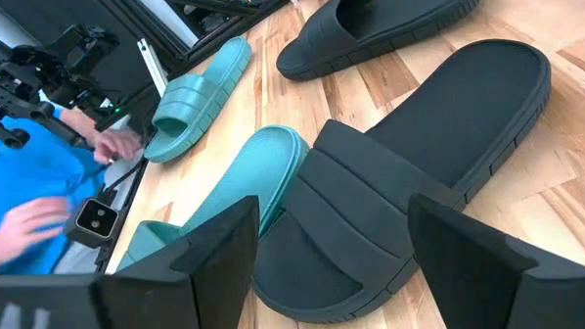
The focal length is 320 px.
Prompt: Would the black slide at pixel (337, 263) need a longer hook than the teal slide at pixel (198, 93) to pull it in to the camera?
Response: no

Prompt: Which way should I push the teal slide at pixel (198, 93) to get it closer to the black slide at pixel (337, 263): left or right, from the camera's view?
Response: right

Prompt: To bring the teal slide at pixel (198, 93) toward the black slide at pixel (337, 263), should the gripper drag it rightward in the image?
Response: yes

